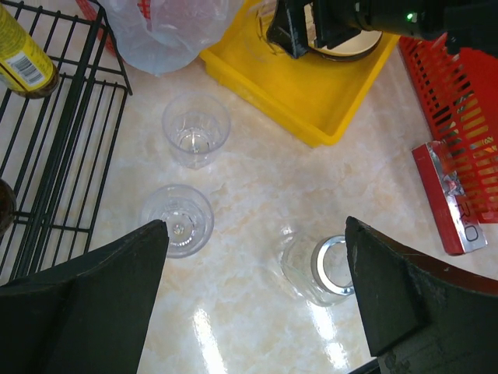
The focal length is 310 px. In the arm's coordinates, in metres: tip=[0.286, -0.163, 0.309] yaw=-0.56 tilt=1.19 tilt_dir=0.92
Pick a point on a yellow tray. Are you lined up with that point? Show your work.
Yellow tray: at (312, 93)
Where the gripper would land if lowered straight down: (210, 263)
Error right in the picture ≈ 0.161 m
Error up in the picture ≈ 0.287 m
Picture right, in the arm's axes = (cos(yaw), sin(yaw)) = (cos(-0.56), sin(-0.56)) = (0.847, -0.531)
Picture up, in the arm's axes = (-sin(yaw), cos(yaw)) = (0.531, 0.847)
Move = error right × picture right + error up × picture up = 0.161 × (0.847, -0.531) + 0.287 × (0.531, 0.847) = (0.289, 0.158) m
Target = tip + move = (0.286, -0.163) + (0.289, 0.158) = (0.575, -0.005) m
Distance to move = √(0.289² + 0.158²) = 0.329 m
Lined up (within 0.02 m)? 0.329 ≥ 0.02, so no
